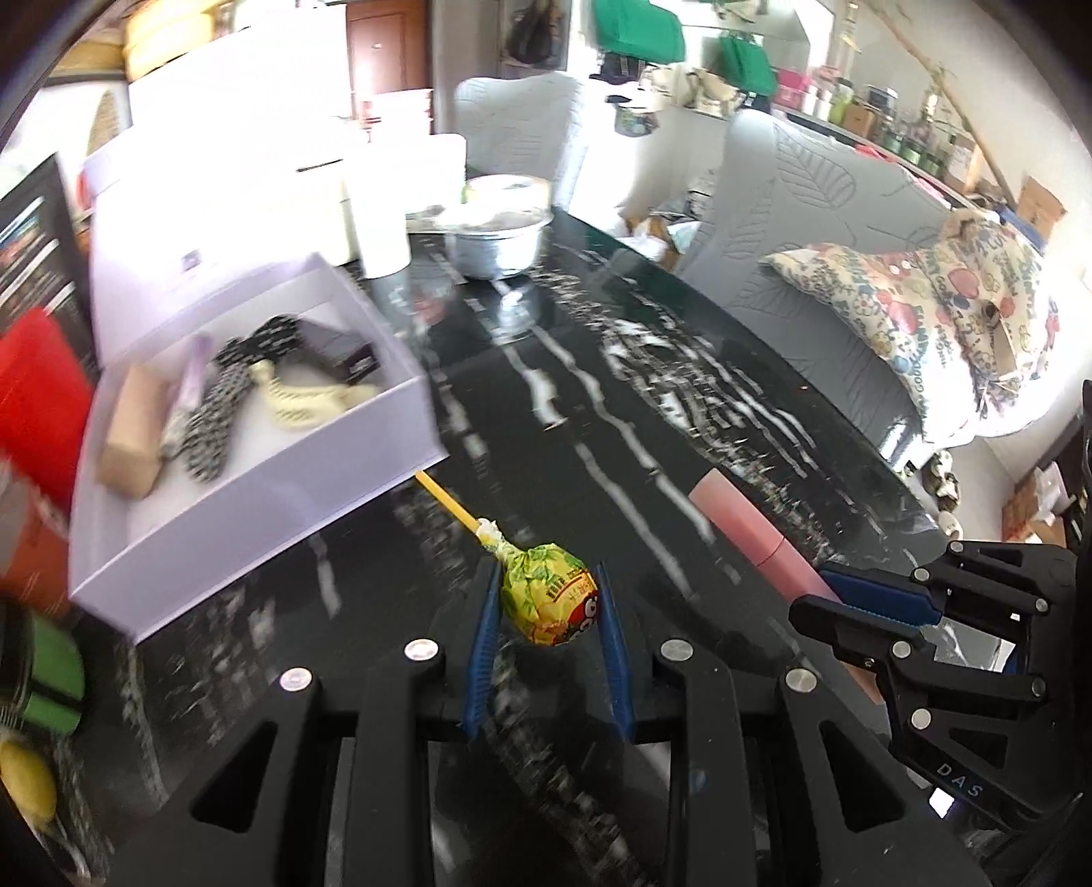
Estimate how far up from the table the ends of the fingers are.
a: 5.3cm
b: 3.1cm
a
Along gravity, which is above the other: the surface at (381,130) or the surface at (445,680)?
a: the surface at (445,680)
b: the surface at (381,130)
b
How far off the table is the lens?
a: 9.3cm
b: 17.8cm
b
